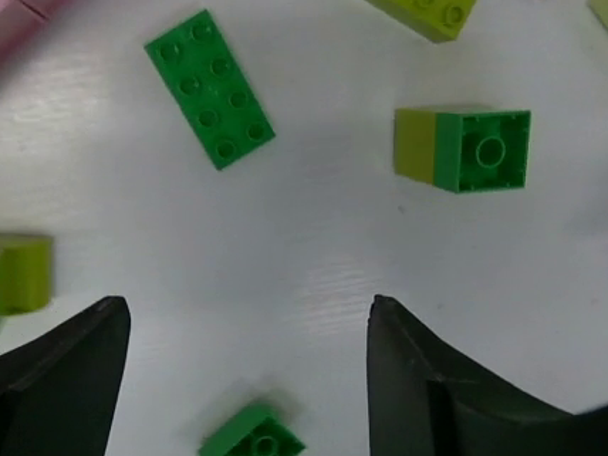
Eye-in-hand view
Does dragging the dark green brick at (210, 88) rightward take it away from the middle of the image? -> No.
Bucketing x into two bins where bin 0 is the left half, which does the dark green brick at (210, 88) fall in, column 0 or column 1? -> Column 0.
